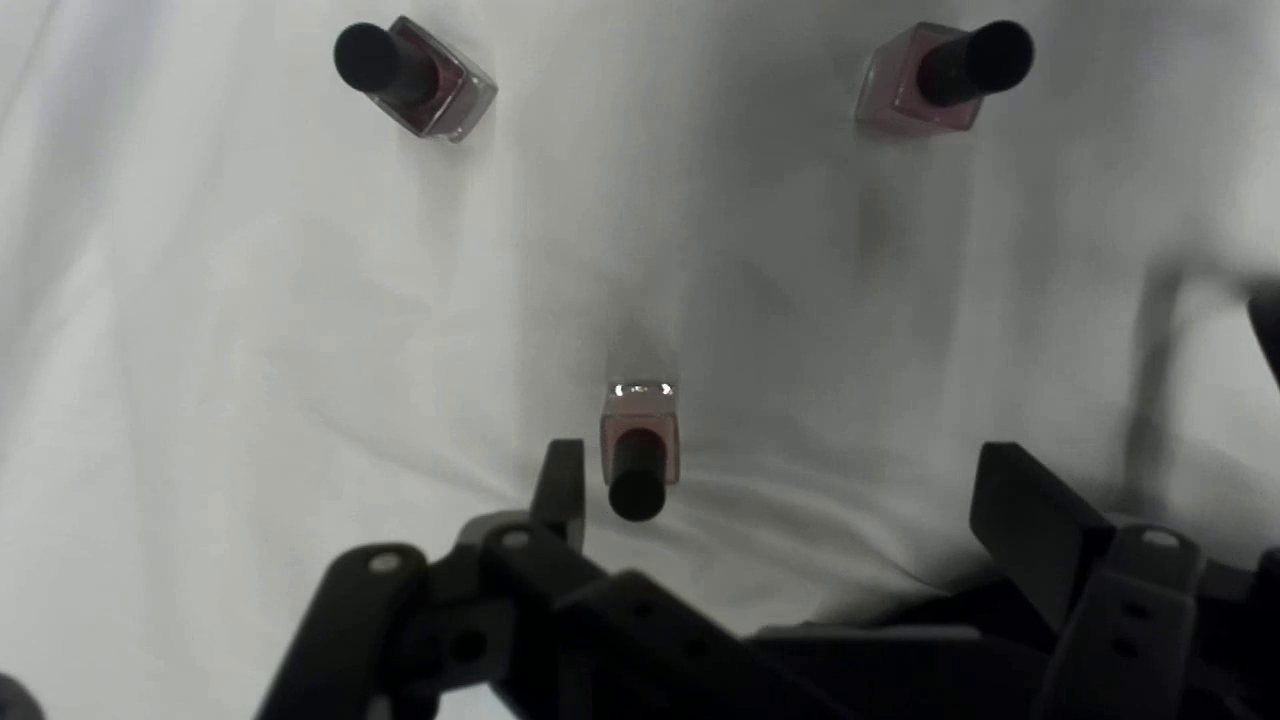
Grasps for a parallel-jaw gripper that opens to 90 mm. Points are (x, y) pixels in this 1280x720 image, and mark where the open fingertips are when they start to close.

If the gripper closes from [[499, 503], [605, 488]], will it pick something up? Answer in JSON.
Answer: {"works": false, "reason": "finger_hits_object"}

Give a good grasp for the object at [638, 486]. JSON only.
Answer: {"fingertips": [[570, 449], [712, 450]]}

